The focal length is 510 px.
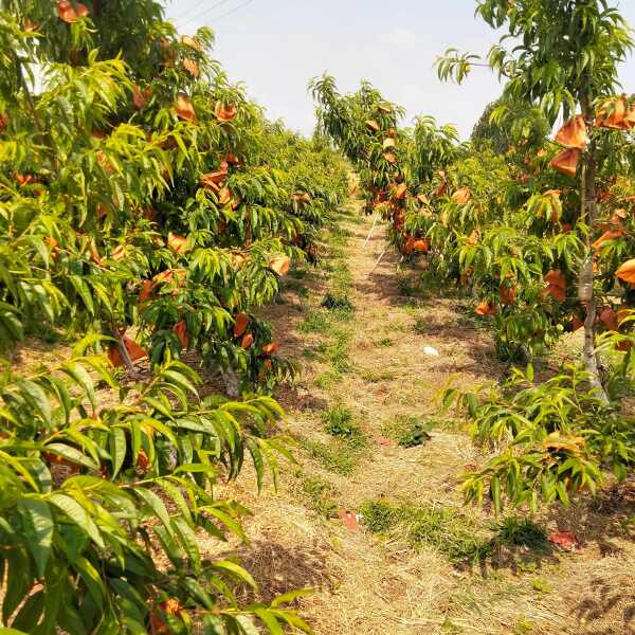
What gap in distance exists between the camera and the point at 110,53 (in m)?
3.80

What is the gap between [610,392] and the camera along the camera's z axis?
279 cm

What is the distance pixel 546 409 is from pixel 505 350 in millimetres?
3872

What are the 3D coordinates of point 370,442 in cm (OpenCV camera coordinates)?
(50, 118, 479)

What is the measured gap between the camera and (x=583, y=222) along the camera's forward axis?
11.7 feet

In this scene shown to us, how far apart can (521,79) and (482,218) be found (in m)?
1.72

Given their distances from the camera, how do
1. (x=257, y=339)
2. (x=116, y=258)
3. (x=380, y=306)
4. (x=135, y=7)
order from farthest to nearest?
(x=380, y=306)
(x=257, y=339)
(x=135, y=7)
(x=116, y=258)

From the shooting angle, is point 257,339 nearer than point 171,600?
No

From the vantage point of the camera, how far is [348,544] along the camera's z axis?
11.3 ft

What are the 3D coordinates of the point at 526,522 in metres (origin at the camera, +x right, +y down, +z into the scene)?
(1.47, 1.44, 3.57)

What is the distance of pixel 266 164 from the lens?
531cm

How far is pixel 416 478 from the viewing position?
165 inches

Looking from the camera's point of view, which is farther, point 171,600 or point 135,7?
point 135,7

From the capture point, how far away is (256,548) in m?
3.24

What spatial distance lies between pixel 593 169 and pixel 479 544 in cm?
273

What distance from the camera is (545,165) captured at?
13.1ft

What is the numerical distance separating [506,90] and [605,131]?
73cm

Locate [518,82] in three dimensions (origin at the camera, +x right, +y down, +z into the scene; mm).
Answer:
(1380, -1621, 3492)

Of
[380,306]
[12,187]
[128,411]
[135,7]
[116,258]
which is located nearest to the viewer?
[128,411]

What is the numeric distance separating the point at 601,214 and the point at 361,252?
9.55m

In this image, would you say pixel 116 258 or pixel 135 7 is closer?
pixel 116 258

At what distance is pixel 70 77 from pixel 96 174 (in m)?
0.36

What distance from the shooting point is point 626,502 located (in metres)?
3.74
